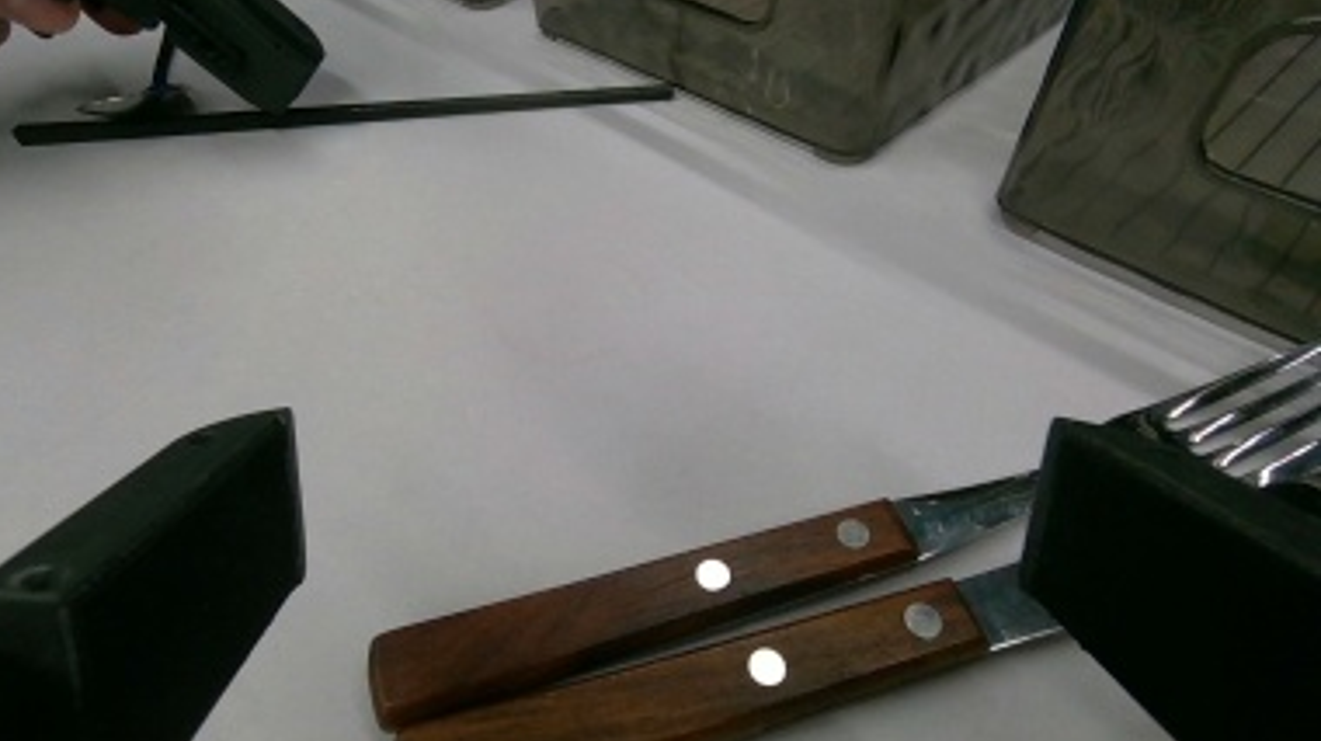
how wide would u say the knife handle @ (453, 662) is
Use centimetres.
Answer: 1.3 cm
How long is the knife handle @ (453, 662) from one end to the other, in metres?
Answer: 0.095 m
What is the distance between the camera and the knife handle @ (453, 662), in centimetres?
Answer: 12.4 cm
